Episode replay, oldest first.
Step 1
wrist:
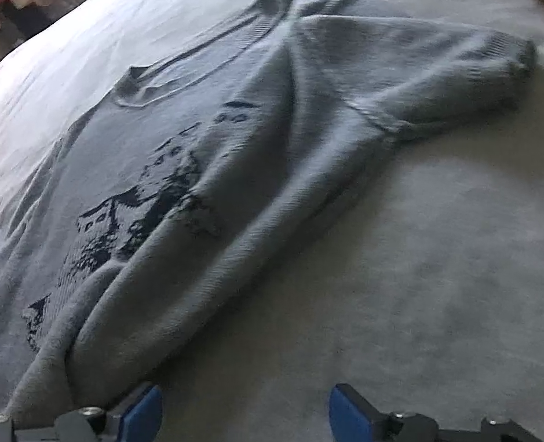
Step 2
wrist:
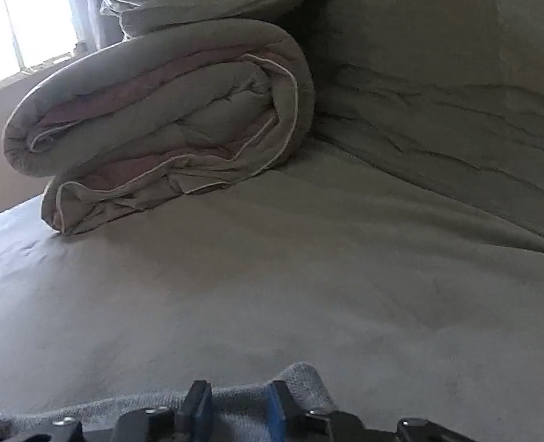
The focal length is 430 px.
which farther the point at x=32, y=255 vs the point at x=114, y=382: The point at x=32, y=255
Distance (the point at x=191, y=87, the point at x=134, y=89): 3.6 in
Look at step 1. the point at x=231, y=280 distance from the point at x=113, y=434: 4.4 in
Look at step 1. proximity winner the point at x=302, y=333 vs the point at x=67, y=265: The point at x=302, y=333
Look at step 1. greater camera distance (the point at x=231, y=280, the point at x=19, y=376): The point at x=19, y=376
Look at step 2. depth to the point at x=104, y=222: 24.7 in
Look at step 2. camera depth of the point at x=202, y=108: 26.5 in
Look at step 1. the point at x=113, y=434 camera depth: 3.2 in
